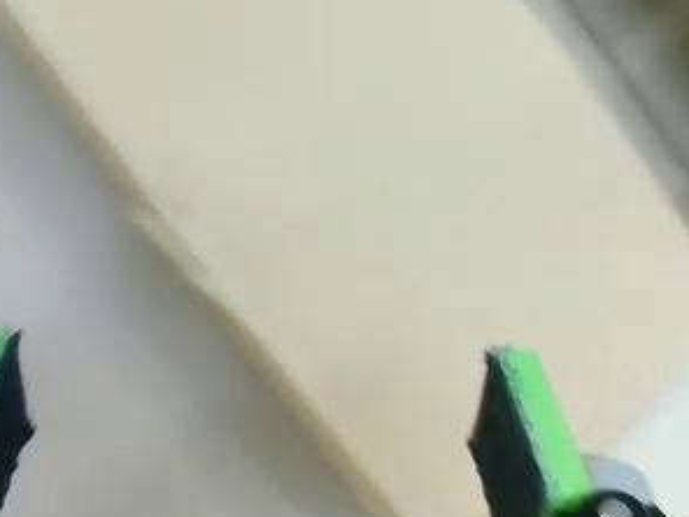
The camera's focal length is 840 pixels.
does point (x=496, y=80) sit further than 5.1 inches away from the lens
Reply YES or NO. YES
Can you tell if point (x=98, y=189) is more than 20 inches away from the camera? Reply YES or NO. NO
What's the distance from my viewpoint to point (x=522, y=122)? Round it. 10 inches
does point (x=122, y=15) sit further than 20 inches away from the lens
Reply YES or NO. NO
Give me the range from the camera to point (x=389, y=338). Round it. 10 inches
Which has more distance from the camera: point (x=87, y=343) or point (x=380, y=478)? point (x=87, y=343)
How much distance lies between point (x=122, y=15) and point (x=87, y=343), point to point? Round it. 6 inches
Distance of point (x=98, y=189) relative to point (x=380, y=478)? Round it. 7 inches
